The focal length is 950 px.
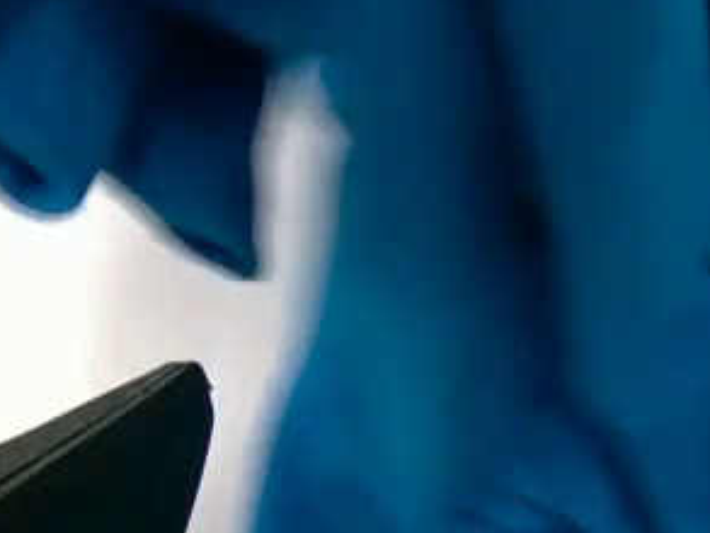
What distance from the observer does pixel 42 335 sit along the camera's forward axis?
0.321 meters

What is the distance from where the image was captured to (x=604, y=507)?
0.213 metres

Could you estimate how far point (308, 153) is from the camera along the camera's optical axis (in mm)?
289

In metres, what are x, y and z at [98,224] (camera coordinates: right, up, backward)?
(-0.080, 0.013, -0.318)

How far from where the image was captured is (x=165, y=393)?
0.140 m

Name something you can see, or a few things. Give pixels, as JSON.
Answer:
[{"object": "t-shirt", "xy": [587, 289]}]

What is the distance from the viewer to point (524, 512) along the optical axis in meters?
0.220

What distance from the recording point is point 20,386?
1.057 ft

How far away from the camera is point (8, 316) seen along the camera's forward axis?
32.8 centimetres

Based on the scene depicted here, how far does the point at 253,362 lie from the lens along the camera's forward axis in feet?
0.940

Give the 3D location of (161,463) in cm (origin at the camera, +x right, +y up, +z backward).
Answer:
(-2.7, -2.8, -13.9)
